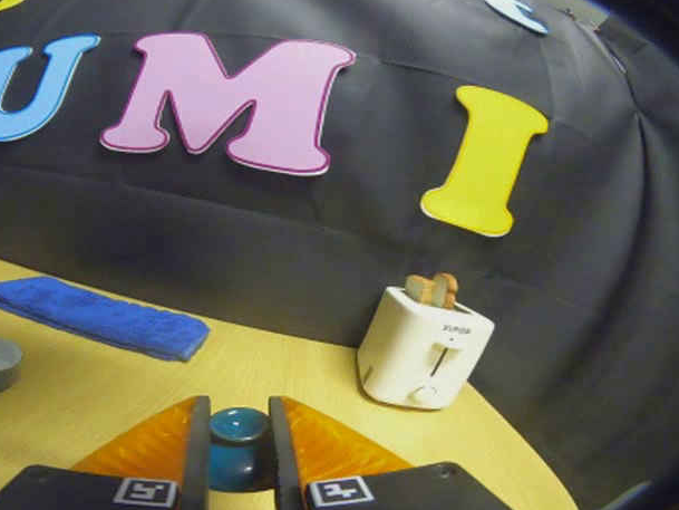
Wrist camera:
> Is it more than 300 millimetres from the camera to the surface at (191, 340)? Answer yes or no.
Yes
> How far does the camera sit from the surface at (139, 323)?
442 millimetres
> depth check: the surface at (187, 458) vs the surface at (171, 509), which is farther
The surface at (187, 458)
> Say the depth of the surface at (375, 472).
82 millimetres
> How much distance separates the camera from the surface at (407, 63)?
545 millimetres
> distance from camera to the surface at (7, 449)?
130 millimetres
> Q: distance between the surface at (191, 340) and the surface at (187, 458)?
393 millimetres
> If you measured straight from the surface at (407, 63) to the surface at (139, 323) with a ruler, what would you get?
664 millimetres
